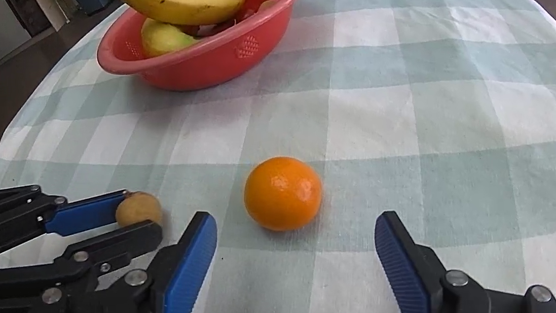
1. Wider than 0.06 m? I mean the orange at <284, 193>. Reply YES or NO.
NO
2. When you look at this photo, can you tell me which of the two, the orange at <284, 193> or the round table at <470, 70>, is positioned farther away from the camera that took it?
The round table
